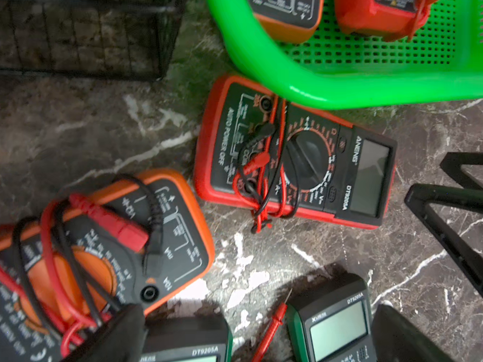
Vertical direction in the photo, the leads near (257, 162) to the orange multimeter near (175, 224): down.
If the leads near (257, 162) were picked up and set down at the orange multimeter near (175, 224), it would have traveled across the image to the left.
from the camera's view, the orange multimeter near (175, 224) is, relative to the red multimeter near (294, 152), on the left.
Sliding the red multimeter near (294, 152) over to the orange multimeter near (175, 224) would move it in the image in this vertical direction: down.
